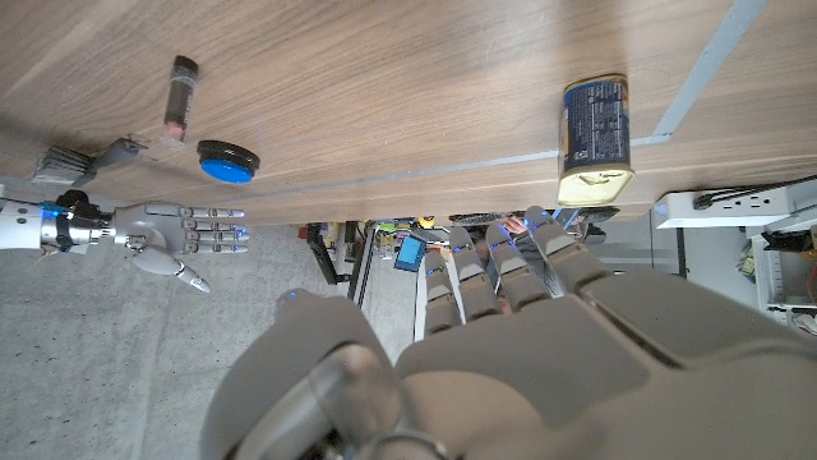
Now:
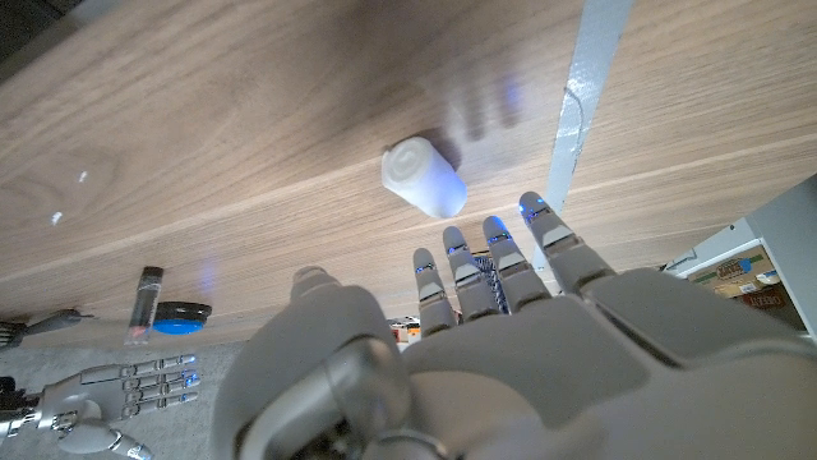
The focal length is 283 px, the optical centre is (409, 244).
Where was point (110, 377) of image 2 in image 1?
[170, 213]
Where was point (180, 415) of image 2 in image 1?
[241, 284]
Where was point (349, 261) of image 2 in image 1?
[414, 78]
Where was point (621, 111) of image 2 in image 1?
out of view
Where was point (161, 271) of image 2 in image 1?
[195, 67]
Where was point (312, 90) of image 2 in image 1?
out of view
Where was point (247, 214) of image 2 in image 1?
out of view
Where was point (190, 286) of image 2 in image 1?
[233, 112]
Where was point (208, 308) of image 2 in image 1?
[257, 158]
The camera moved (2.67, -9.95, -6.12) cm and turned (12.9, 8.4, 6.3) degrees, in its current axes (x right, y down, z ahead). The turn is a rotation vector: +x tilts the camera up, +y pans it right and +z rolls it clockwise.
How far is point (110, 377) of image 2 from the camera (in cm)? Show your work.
Match in image 1: (170, 213)
Lens distortion: small, but non-square pixels can throw off triangulation
Depth ≈ 44.1 cm
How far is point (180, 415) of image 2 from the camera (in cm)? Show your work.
Match in image 1: (241, 284)
Lens distortion: small, but non-square pixels can throw off triangulation
Depth ≈ 104.9 cm
